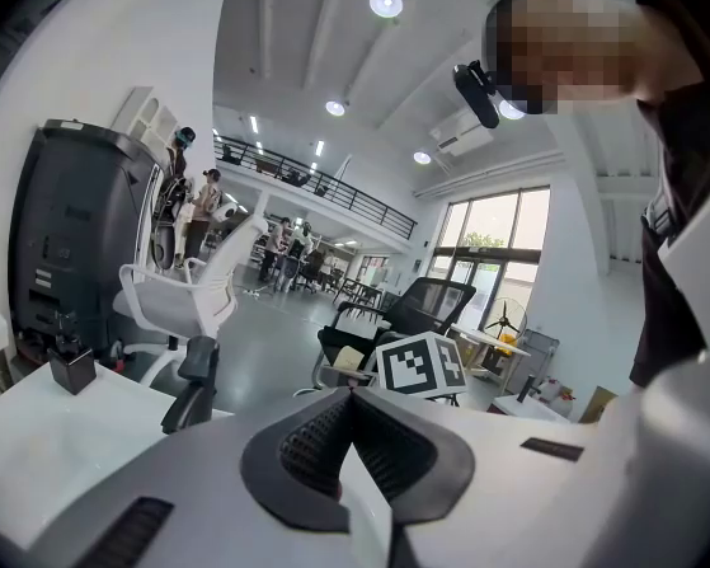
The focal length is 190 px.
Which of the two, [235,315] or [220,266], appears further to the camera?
[235,315]

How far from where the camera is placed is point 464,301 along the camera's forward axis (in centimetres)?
86.1

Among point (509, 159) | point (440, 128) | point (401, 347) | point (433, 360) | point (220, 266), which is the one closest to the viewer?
point (433, 360)

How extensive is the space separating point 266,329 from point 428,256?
5054 millimetres

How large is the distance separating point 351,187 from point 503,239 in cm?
459.2

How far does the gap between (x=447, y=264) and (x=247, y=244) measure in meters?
5.389

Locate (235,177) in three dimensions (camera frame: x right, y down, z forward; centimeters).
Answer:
(-336.2, -308.0, 456.6)

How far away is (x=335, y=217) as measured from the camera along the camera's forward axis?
566.8 cm

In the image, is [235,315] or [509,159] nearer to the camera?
[235,315]

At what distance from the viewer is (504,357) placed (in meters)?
2.773

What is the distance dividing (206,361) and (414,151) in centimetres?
688.4

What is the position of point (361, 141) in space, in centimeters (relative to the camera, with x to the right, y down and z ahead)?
(21.8, -457.7, 541.2)

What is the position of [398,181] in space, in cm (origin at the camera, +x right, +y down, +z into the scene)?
(150.3, -359.6, 621.0)

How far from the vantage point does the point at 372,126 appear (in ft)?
16.126

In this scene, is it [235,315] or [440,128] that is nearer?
[235,315]

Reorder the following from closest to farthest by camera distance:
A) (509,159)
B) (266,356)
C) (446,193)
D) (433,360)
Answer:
1. (433,360)
2. (266,356)
3. (509,159)
4. (446,193)

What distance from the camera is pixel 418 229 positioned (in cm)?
618.3

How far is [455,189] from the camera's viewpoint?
16.674 feet

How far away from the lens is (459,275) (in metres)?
4.852

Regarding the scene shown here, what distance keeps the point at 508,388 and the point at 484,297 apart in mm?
2125

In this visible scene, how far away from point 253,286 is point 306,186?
13.130 ft

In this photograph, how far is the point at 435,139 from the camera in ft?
14.558

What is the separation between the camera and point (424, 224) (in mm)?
5998
